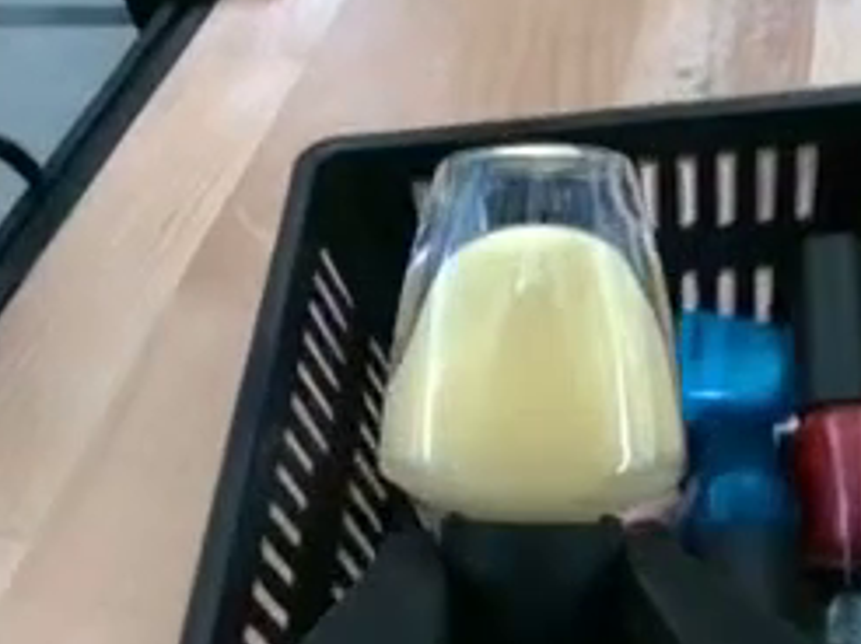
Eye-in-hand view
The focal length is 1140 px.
> If the black cap at pixel (841, 267) started tipping sideways toward the pale yellow bottle at pixel (530, 432), which side of the black cap at pixel (841, 267), right or left as the camera sees it, would need a brace?
left
> Lowering the maximum range of a depth filter until one of the black cap at pixel (841, 267) or the pale yellow bottle at pixel (530, 432) is dropped, which goes first?
the black cap
> Which side of the pale yellow bottle at pixel (530, 432) is the black cap at pixel (841, 267) not on, right or left?
left
> Advising a photographer using on-camera flash on two matching objects: which risks being overexposed, the black cap at pixel (841, 267) or the pale yellow bottle at pixel (530, 432)?
the pale yellow bottle
